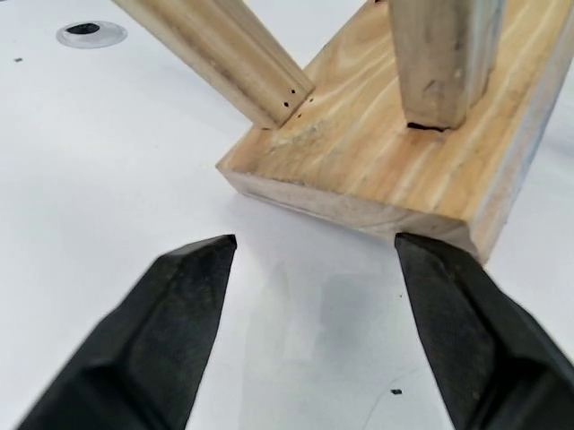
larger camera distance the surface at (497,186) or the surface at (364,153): The surface at (364,153).
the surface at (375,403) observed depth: 12 centimetres.
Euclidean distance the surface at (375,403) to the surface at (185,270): 11 centimetres.
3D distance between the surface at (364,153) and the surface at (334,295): 8 centimetres.
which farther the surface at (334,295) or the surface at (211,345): The surface at (334,295).
